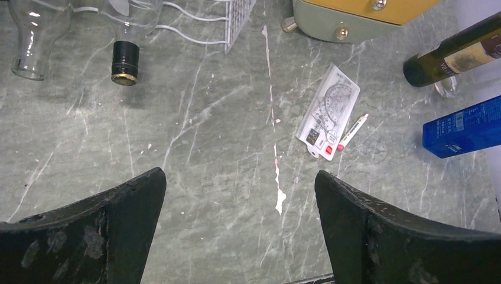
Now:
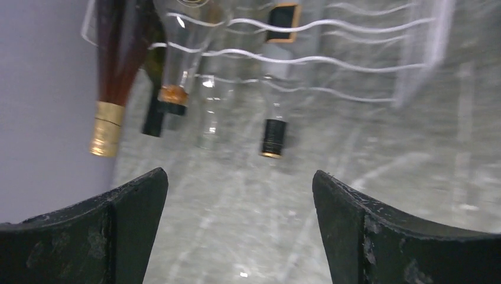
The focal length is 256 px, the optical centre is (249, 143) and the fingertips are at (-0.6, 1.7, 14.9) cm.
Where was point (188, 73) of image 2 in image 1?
out of view
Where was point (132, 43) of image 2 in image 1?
out of view
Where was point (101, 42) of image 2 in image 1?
out of view
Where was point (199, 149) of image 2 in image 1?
[15, 85]
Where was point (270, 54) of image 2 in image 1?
out of view
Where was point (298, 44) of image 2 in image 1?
out of view
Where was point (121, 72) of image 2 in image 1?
out of view
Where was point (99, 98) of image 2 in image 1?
out of view
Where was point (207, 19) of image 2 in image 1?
out of view
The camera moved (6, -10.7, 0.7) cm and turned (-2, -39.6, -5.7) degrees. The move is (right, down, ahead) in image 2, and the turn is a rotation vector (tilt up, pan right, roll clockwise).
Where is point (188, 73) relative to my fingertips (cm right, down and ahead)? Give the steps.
Match in image 1: out of view, so can't triangulate
Estimated depth ≈ 26.4 cm
Right of the camera = (x − centre x) × depth / focal length = (188 − 249) × 26.4 / 256 = -6.3 cm
Down from the camera = (y − centre y) × depth / focal length = (73 − 143) × 26.4 / 256 = -7.2 cm
Offset = (right, down, depth) − fingertips = (-6.3, -7.2, 26.4) − (-0.6, 1.7, 14.9) = (-5.7, -8.9, 11.5) cm
Is that point where the fingertips would close? no
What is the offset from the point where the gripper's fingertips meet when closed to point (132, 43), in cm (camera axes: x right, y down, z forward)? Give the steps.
Match in image 1: out of view, so can't triangulate
Estimated depth ≈ 28.9 cm
Right of the camera ≈ -13.4 cm
Down from the camera ≈ -11.4 cm
Offset = (right, down, depth) − fingertips = (-13.4, -11.4, 28.9) − (-0.6, 1.7, 14.9) = (-12.8, -13.1, 14.0) cm
Is that point where the fingertips would close? no
